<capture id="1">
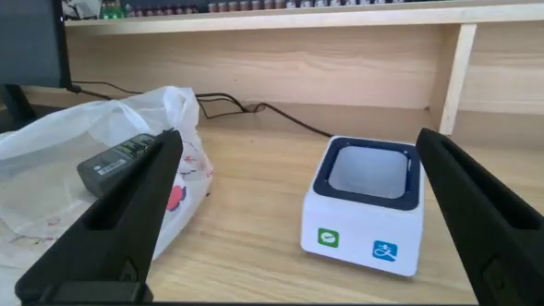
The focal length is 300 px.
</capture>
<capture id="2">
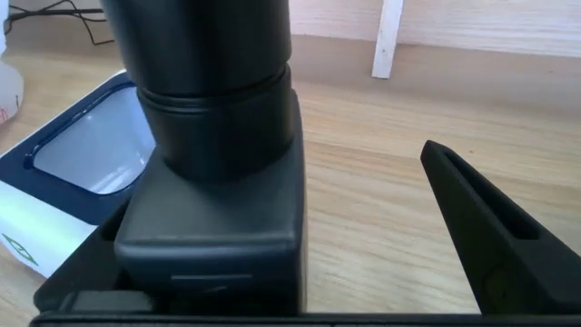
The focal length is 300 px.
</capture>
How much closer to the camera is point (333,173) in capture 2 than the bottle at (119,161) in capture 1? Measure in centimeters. 18.2 cm.
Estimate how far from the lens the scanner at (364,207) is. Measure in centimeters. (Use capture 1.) About 23.8 cm.
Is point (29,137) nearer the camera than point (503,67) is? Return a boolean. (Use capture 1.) True
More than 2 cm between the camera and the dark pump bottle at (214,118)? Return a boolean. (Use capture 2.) True
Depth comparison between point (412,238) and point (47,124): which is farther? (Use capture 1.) Point (47,124).
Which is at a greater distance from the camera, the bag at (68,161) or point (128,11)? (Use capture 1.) Point (128,11).
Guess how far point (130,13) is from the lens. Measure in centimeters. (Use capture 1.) About 217.1 cm.
